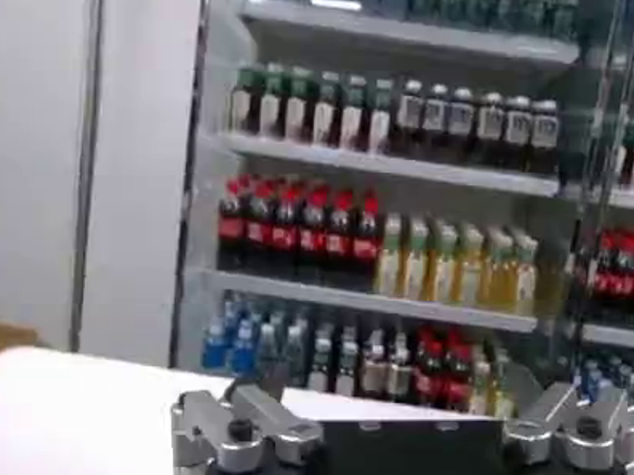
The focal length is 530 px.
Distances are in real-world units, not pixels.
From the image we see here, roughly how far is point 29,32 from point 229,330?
57.28 inches

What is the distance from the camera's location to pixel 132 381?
61.3 cm

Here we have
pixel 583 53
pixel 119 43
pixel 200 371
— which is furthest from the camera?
pixel 119 43

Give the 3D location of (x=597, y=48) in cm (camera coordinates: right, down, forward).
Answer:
(67.4, -45.3, 120.7)

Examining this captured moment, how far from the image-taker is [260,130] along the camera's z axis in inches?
56.27

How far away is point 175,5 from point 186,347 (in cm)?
130.9

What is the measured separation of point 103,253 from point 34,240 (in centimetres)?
28.1

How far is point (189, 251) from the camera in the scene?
1.370m

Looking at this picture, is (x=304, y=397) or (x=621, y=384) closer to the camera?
(x=304, y=397)

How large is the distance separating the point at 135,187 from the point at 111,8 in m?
0.668

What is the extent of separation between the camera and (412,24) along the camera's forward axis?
4.325 ft

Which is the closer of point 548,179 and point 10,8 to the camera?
point 548,179

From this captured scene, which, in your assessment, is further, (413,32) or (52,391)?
(413,32)

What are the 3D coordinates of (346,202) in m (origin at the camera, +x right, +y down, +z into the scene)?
(0.085, -0.096, 1.448)

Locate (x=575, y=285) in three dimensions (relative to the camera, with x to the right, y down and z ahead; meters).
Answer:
(0.633, 0.117, 1.233)

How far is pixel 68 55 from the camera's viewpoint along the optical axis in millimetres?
2090

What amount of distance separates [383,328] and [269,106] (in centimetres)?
71.8

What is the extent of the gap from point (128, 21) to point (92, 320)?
1.169 meters

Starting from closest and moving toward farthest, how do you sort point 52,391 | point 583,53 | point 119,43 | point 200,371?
point 52,391
point 583,53
point 200,371
point 119,43

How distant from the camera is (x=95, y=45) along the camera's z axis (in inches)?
80.76

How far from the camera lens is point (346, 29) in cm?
134.1

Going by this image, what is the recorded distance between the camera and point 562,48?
1.323m

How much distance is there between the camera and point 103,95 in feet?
6.865
